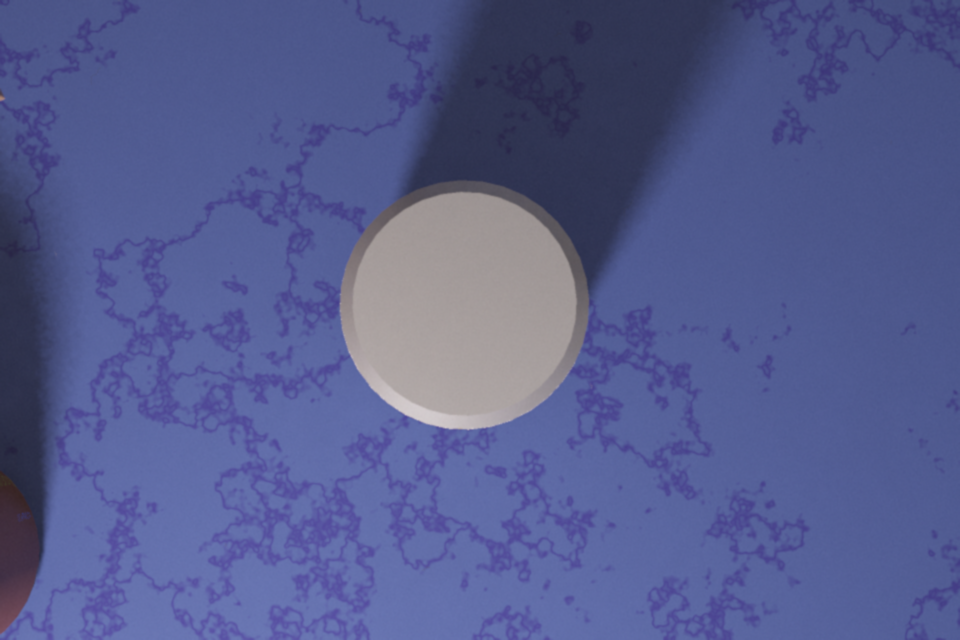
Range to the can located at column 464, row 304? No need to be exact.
452 mm
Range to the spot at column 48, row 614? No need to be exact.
556 mm
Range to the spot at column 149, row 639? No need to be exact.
556 mm
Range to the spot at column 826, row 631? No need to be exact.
560 mm
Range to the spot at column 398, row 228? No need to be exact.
453 mm
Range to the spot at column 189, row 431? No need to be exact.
559 mm
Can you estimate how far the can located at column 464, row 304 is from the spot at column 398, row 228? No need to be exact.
30 mm
